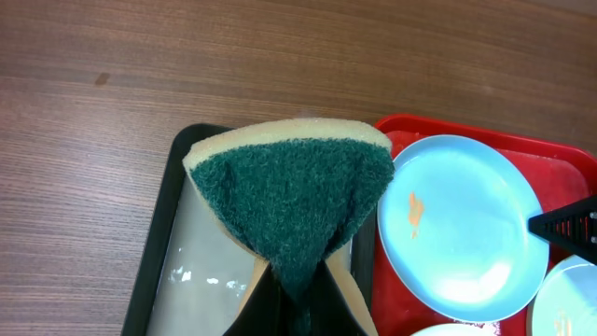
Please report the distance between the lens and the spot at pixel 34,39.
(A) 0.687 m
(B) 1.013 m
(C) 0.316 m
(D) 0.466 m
C
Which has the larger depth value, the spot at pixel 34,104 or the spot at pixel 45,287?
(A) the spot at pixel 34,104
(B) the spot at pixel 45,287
A
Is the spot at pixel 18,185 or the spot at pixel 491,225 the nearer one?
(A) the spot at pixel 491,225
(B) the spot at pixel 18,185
B
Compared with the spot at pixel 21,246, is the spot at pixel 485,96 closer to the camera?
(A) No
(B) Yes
A
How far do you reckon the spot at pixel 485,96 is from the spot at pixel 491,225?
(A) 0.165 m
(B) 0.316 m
A
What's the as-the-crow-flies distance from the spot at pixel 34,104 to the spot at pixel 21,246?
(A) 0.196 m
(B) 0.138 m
B
